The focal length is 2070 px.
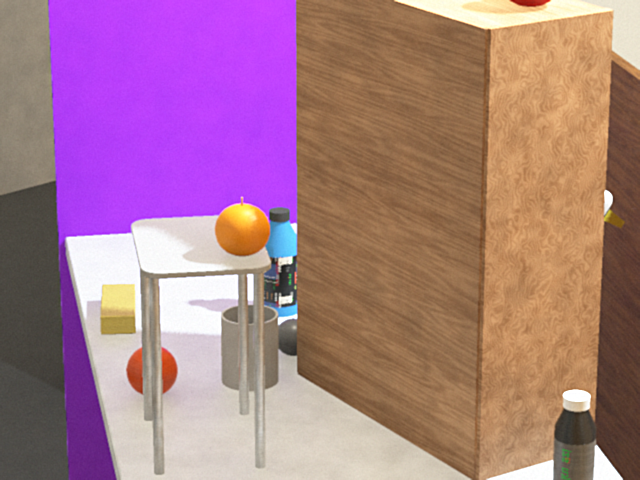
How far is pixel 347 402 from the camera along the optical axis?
2657mm

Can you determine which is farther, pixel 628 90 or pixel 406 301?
pixel 628 90

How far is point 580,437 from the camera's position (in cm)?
235.5

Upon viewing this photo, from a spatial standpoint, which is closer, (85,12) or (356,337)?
(356,337)

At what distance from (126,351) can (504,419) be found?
0.626 meters

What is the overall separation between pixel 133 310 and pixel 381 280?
0.499 m

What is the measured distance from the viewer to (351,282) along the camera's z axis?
2.597 m

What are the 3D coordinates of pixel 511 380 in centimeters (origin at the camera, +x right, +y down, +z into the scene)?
(22.4, 16.4, 242.4)

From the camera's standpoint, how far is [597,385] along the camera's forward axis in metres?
3.400

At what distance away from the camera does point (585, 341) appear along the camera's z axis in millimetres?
2472

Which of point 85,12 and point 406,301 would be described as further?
point 85,12

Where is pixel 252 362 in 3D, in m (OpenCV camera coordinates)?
(-0.087, 0.159, 2.686)

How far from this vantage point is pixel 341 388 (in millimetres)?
2663

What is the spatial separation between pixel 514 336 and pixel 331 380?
1.157 ft

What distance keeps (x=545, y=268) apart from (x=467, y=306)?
0.336 feet

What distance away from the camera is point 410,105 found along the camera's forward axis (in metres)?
2.417

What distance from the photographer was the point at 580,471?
2.369 meters

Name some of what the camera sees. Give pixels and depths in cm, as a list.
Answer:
- bottle [281, 264]: 292.8 cm
